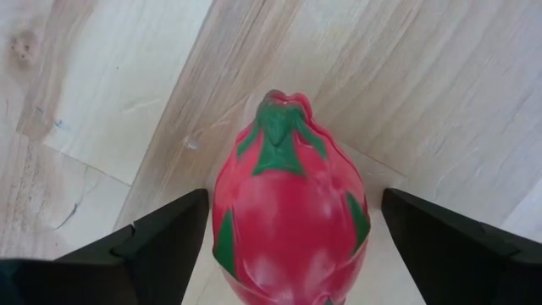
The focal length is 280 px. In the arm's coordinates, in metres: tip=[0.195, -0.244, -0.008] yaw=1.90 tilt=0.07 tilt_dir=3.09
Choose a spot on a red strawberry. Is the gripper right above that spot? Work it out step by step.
Red strawberry: at (289, 211)
Going straight down, the gripper lands at: (298, 203)
Error right in the picture ≈ -0.007 m
Error up in the picture ≈ 0.019 m (measured in the arm's xy plane; from this camera angle, the point appears below the landing spot)
Picture right, in the arm's axes = (cos(yaw), sin(yaw)) = (cos(1.90), sin(1.90)) = (-0.323, 0.946)
Picture up, in the arm's axes = (-sin(yaw), cos(yaw)) = (-0.946, -0.323)
Move = error right * picture right + error up * picture up = -0.007 * (-0.323, 0.946) + 0.019 * (-0.946, -0.323) = (-0.016, -0.013) m
New position = tip + move = (0.195, -0.244) + (-0.016, -0.013) = (0.179, -0.257) m
Distance to move = sqrt((-0.016)^2 + (-0.013)^2) = 0.021 m
Lined up (within 0.02 m)? 0.021 >= 0.02, so no
